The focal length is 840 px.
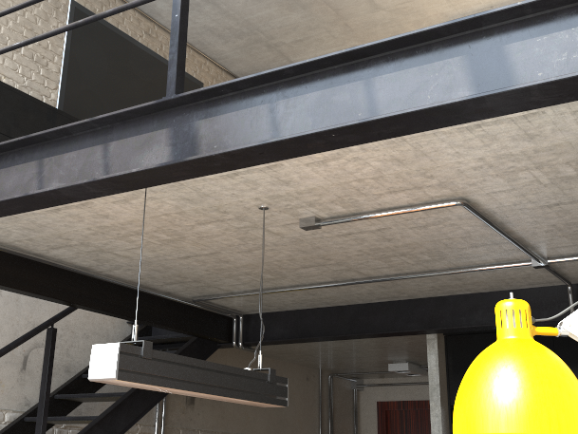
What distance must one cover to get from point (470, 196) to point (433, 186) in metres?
0.21

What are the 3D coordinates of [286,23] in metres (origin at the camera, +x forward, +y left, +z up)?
(7.72, 0.03, 1.80)

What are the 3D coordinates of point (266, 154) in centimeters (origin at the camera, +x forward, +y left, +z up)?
(254, 7, 19)

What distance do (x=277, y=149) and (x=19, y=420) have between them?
377cm

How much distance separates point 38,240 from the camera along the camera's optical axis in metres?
4.40

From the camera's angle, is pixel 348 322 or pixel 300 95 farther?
pixel 348 322

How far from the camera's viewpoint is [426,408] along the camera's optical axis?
9719mm

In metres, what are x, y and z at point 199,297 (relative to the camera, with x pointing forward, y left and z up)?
(5.68, 0.60, -0.54)

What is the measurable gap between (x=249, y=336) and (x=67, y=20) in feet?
8.86

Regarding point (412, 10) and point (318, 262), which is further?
point (412, 10)

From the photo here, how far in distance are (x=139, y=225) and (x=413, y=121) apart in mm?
2120

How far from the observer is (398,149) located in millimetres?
3091

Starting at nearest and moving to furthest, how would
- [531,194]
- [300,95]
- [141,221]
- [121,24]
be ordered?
[300,95], [531,194], [141,221], [121,24]

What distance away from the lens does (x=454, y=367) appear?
260 inches

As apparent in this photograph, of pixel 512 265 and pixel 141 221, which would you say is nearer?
pixel 141 221

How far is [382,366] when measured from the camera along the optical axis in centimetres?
903

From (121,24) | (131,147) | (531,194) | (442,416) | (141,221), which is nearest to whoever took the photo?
(131,147)

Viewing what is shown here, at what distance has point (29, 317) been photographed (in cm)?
595

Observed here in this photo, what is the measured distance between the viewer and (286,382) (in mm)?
3635

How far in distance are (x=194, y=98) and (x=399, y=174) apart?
101 cm

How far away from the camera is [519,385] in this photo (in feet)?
3.94

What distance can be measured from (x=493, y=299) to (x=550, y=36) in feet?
11.3

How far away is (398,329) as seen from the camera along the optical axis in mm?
5666
